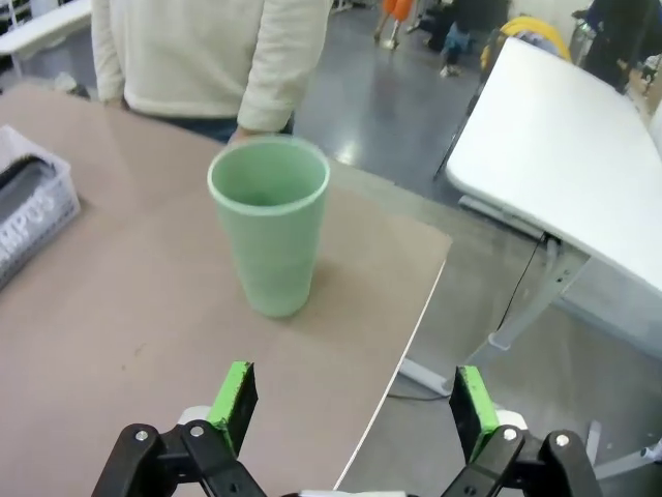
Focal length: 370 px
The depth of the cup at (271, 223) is 0.240m.
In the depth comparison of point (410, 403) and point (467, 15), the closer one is point (410, 403).
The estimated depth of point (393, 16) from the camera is 2.869m.
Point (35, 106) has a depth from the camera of 0.618m.
